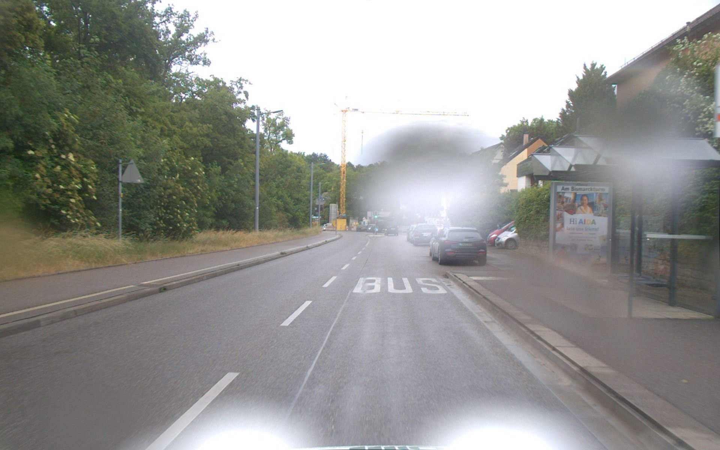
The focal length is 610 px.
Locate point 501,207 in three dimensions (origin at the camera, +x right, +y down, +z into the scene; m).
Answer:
(10.20, -0.97, 45.63)

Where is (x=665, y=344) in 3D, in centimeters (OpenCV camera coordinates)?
(346, 136, 701)

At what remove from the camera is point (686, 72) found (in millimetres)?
15768

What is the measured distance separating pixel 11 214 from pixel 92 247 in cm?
245

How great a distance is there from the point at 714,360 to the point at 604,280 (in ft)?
22.8

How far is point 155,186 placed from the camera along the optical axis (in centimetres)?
2708

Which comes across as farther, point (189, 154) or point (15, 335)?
point (189, 154)

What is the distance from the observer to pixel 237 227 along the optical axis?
41.9 meters

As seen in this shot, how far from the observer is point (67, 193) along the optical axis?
1807 cm

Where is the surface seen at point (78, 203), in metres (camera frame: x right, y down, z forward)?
(-8.73, -0.53, 18.39)

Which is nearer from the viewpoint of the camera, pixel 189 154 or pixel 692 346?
pixel 692 346

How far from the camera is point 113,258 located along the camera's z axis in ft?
59.6

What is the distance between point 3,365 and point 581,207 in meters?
11.4

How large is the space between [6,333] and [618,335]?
25.5ft

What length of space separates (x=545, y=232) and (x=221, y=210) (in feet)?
76.4

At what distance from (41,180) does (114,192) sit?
3.98 metres

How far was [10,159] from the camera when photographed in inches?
667

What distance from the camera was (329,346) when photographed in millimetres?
7698

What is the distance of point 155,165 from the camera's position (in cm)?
2543

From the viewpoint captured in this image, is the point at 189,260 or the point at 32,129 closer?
the point at 32,129

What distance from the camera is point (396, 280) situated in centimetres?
1705

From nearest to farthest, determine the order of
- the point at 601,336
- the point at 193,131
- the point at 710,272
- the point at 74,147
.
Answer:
the point at 601,336 → the point at 710,272 → the point at 74,147 → the point at 193,131

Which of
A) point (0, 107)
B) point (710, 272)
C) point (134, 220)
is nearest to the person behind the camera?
point (710, 272)
